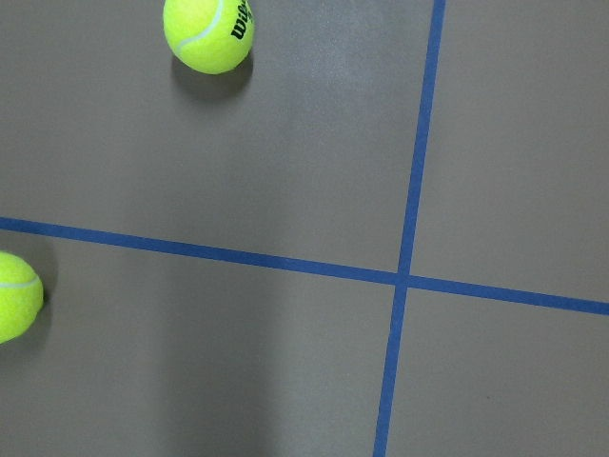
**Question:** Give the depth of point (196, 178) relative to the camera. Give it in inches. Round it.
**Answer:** It's 14 in away.

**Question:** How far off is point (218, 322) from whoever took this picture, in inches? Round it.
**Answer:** It's roughly 14 in from the lens.

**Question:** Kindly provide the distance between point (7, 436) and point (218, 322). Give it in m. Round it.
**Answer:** About 0.20 m.

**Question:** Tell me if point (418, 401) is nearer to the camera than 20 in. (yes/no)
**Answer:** Yes.

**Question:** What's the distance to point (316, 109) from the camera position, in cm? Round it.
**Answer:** The depth is 37 cm.

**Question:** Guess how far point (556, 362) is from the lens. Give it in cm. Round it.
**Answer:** Maybe 36 cm.

